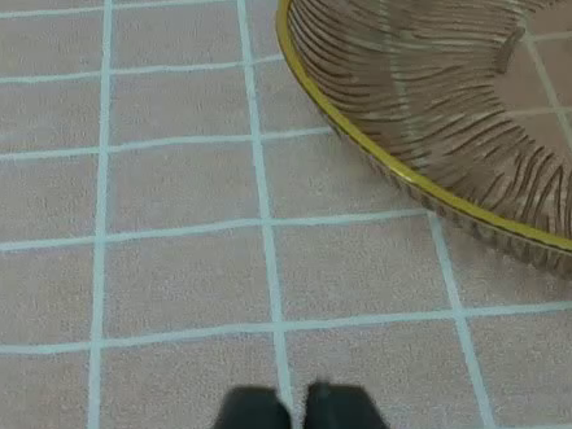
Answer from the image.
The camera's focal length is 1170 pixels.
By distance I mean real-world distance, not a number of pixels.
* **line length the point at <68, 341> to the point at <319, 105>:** 9.0 cm
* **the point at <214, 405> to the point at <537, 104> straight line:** 15.0 cm
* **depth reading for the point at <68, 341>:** 30.2 cm
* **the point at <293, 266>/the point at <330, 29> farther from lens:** the point at <330, 29>
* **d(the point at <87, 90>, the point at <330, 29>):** 8.1 cm
